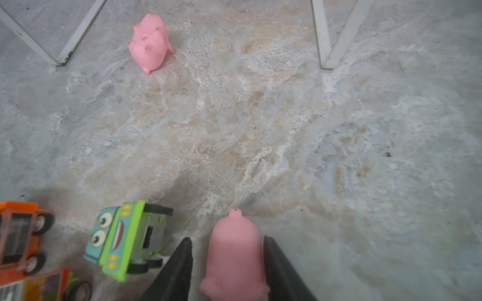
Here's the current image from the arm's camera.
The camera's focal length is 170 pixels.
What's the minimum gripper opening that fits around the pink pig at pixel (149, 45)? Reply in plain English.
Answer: Width-wise, the pink pig at pixel (149, 45) comes in at 1.6 inches.
